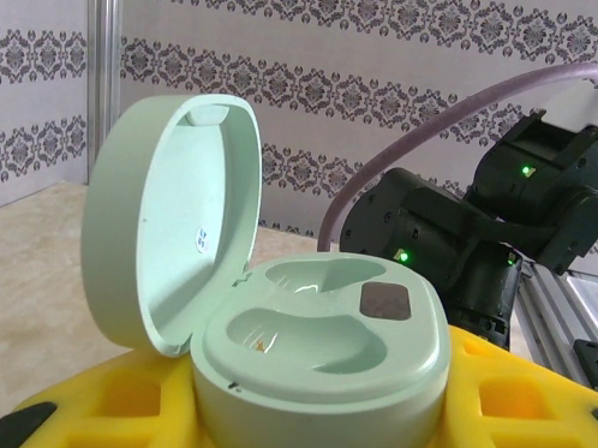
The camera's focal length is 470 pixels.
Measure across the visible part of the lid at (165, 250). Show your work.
Real span: about 3.7 cm
Edges: (149, 346), (191, 97)
Apparent span = sqrt((191 - 149)^2 + (346 - 97)^2) = 253 px
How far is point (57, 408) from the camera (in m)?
0.062
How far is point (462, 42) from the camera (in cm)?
67.6
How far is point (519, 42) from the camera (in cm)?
66.2
